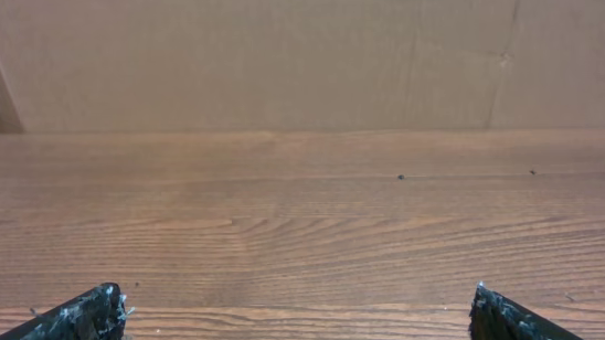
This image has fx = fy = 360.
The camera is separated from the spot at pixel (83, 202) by 0.447 m.
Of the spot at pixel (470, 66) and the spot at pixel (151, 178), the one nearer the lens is the spot at pixel (151, 178).
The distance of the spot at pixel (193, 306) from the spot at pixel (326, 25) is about 0.439 m.
